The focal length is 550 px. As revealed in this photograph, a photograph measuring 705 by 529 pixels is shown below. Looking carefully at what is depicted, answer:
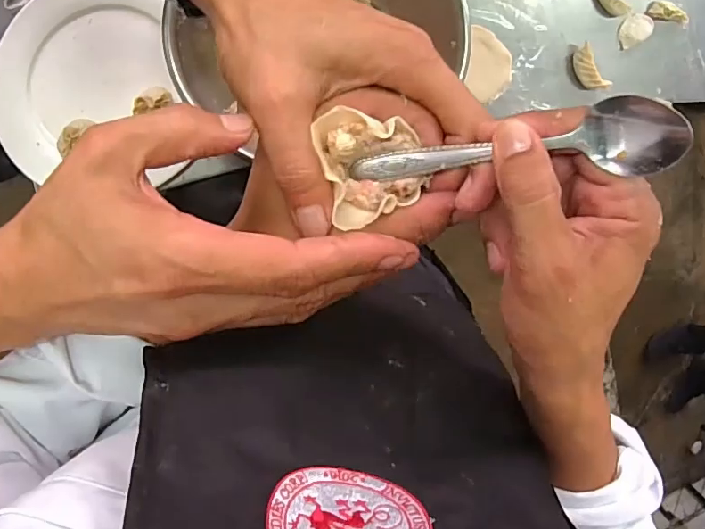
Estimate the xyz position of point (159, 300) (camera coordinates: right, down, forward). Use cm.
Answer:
(-7.2, 1.3, 19.8)

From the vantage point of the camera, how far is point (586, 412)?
0.776 ft

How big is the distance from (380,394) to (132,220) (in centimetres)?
14.1

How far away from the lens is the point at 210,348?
0.798 feet

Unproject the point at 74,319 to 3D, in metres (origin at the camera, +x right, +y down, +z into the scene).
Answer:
(-0.120, 0.022, 0.216)

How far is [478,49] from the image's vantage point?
591 millimetres

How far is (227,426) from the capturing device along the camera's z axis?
0.204m

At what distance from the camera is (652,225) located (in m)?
0.202

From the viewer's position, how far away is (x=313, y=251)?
0.207m

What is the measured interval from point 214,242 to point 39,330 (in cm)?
10.3

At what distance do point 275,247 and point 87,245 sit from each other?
0.073 metres

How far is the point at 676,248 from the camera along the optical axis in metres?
1.909

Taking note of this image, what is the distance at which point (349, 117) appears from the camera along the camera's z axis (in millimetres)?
231

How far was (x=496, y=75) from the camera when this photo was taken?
0.607 m

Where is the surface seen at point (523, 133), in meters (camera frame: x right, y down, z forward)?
(0.067, -0.052, 0.204)
